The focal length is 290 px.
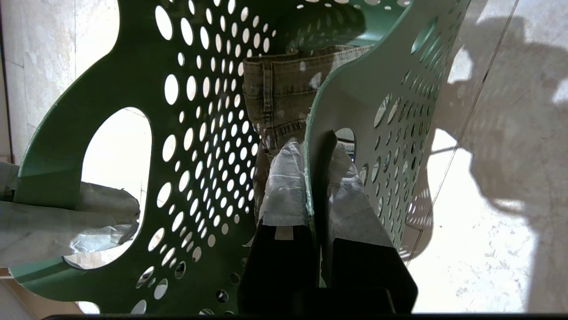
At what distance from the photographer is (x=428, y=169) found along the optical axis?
397 millimetres

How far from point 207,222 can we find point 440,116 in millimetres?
327

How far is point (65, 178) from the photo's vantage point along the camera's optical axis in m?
0.141

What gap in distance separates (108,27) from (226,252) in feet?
2.383

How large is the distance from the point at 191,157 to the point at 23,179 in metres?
0.114

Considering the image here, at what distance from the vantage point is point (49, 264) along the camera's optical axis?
0.145 metres

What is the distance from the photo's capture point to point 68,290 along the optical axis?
0.154 metres

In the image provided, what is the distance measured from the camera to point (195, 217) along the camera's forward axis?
24.7cm

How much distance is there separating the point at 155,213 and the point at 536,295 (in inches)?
18.44

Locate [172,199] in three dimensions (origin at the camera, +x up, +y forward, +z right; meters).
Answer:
(-0.030, 0.223, -0.088)

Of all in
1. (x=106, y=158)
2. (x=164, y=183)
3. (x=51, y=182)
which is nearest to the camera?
(x=51, y=182)

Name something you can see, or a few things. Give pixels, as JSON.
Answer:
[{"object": "clothes", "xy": [284, 89]}]

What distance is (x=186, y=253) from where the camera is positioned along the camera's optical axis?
0.786 feet

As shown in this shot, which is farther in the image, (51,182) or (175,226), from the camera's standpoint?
(175,226)

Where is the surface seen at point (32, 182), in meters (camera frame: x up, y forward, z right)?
(-0.010, 0.129, -0.116)

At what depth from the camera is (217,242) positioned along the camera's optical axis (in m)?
0.272

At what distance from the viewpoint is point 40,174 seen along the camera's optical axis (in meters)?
0.131

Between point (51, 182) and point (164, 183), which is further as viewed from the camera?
point (164, 183)
